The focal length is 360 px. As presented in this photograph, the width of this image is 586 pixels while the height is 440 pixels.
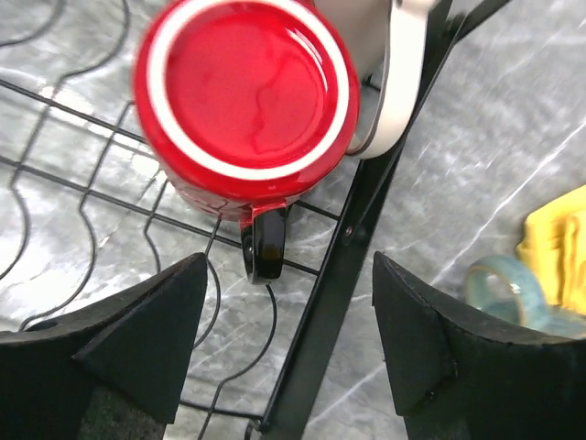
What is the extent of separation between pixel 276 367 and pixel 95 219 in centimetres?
14.3

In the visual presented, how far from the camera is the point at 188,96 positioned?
0.121 m

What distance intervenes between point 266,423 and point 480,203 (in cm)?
21.4

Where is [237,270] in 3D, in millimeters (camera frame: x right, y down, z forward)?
(-40, 33, 228)

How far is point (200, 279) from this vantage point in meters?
0.139

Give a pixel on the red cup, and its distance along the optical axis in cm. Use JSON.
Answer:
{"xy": [243, 101], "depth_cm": 12.6}

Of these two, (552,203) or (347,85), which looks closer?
(347,85)

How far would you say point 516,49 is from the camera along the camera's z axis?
291 mm

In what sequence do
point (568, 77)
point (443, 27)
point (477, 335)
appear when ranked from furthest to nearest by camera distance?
point (568, 77)
point (443, 27)
point (477, 335)

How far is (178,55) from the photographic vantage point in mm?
121

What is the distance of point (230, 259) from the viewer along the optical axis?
22.7 centimetres

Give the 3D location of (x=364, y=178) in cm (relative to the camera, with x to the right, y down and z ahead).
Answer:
(3.7, -2.3, 20.3)

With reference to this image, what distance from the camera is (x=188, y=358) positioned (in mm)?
125

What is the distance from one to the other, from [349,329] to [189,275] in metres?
0.149

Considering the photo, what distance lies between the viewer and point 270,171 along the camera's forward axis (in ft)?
0.410

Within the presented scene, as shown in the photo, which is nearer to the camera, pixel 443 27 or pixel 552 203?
pixel 443 27

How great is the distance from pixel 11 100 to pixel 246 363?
0.209 metres

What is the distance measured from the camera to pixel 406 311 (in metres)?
0.101
